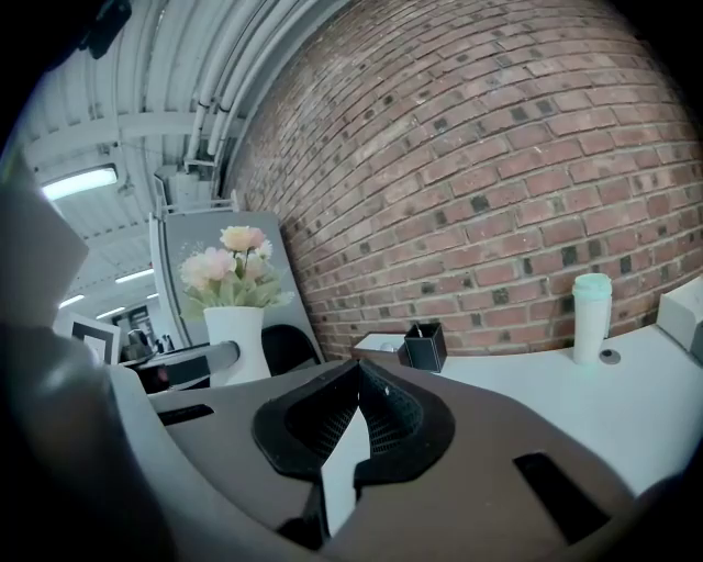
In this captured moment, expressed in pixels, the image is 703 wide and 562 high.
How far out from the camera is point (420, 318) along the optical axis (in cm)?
49.9

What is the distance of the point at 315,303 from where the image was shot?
82.7cm

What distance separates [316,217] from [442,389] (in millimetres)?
714

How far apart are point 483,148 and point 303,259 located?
0.800m

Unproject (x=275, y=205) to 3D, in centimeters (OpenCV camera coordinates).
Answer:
(-47.6, -42.9, 86.4)

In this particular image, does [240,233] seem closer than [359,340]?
Yes

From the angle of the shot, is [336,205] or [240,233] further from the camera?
[336,205]

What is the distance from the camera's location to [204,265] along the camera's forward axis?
14.6cm

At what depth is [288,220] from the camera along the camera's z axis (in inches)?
31.83

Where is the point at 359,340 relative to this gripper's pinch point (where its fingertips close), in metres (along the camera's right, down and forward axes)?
(0.018, 0.214, 0.590)

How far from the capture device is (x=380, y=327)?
606 millimetres

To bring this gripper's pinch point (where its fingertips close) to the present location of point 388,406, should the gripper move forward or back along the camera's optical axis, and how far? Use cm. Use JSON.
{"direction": "back", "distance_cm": 3.3}

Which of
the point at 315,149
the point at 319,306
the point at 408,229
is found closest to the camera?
the point at 408,229

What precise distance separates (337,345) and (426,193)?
752 millimetres

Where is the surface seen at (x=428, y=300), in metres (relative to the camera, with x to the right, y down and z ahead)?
(0.212, 0.061, 0.468)

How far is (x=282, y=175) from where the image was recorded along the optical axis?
29.80 inches

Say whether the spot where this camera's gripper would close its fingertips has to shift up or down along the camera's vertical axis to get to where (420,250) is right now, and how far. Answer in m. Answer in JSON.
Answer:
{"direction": "up", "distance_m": 0.134}

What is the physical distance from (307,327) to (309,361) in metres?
0.160

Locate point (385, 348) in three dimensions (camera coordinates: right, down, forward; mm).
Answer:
(92, 228, 522)

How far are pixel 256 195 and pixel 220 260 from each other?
1163mm

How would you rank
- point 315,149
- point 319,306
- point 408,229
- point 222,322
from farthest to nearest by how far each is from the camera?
1. point 319,306
2. point 315,149
3. point 408,229
4. point 222,322

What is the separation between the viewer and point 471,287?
385mm

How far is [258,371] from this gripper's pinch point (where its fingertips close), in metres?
0.134

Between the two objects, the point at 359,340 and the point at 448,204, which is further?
the point at 359,340

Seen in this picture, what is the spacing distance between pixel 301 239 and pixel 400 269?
515 millimetres

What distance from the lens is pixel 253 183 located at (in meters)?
1.005

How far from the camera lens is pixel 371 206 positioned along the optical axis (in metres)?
0.506
